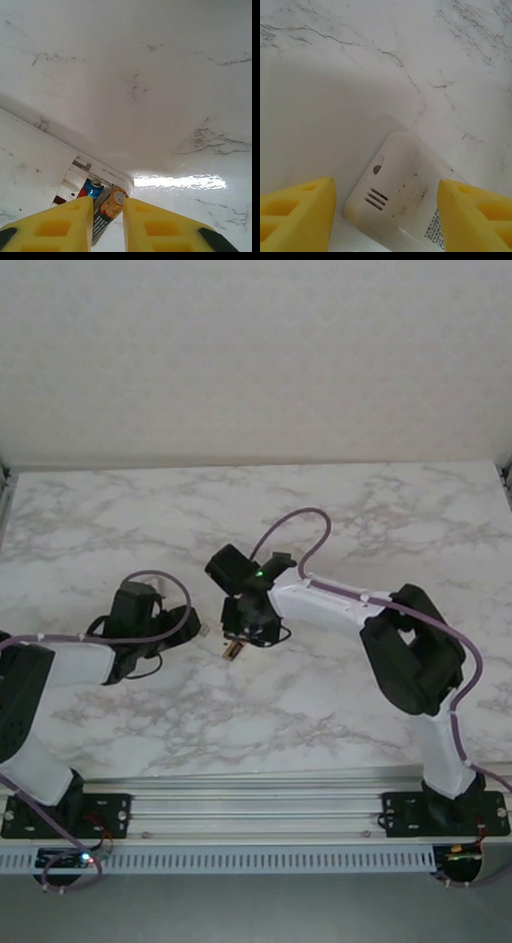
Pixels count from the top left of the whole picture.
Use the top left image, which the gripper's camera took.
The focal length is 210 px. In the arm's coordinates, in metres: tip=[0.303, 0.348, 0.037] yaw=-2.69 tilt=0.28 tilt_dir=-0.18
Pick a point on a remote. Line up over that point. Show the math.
Remote: pixel (2, 152)
Going straight down, the gripper lands at: (113, 193)
Offset right in the picture ≈ -0.058 m
Offset up in the picture ≈ 0.017 m
Picture right, in the arm's axes = (cos(yaw), sin(yaw)) = (cos(-2.69), sin(-2.69)) = (-0.900, -0.436)
Picture up, in the arm's axes = (-sin(yaw), cos(yaw)) = (0.436, -0.900)
Move = offset right × picture right + offset up × picture up = -0.058 × (-0.900, -0.436) + 0.017 × (0.436, -0.900) = (0.060, 0.010) m
Goal = tip + move = (0.303, 0.348) + (0.060, 0.010) = (0.363, 0.358) m
Length of the move = √(0.060² + 0.010²) = 0.061 m
Already lined up (within 0.02 m)? 0.061 ≥ 0.02, so no
